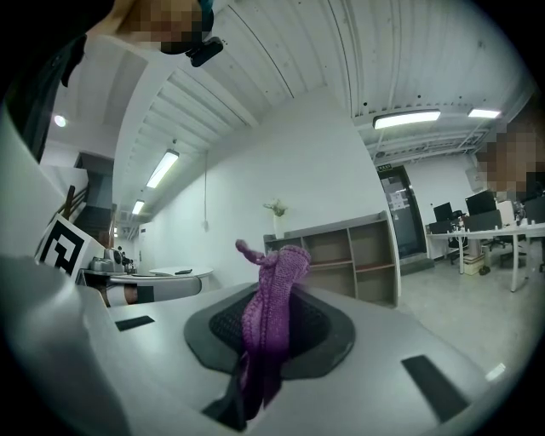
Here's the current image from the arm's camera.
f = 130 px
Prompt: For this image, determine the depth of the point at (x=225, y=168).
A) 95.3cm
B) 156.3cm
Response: B)

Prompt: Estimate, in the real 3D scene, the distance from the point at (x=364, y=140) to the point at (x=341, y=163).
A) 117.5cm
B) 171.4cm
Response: B)

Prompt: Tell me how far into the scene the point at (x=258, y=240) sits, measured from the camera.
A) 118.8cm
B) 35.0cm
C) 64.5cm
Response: A)

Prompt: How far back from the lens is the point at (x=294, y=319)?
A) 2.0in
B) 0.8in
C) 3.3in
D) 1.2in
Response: C)

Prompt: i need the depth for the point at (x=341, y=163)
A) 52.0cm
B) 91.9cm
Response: B)

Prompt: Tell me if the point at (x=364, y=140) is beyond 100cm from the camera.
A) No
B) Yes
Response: B)

